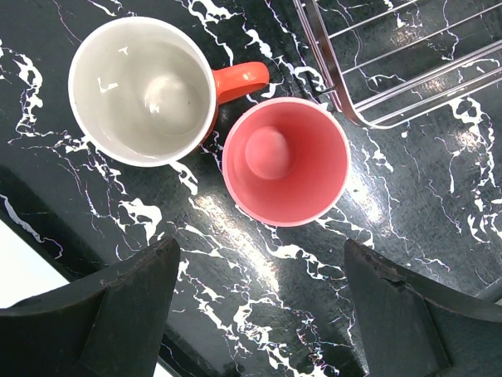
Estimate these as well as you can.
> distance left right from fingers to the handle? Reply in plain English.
The lateral shift required before the jaws line up with the handle is 16mm left.
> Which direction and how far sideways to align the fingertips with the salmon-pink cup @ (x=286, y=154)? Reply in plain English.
For the fingers to line up with the salmon-pink cup @ (x=286, y=154), the hand should shift 19mm right.
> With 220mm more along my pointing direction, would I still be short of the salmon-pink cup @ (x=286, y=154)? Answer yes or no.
no
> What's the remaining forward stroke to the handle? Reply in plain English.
The along-axis distance from the fingertips to the handle works out to 104mm.
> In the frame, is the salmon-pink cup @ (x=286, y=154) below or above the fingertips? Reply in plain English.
In the frame, the salmon-pink cup @ (x=286, y=154) is above the fingertips.
